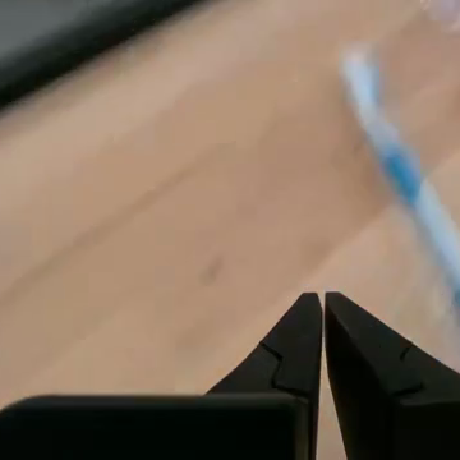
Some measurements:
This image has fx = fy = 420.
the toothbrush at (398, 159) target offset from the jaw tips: 2.1 inches right / 0.7 inches up / 5.1 inches forward
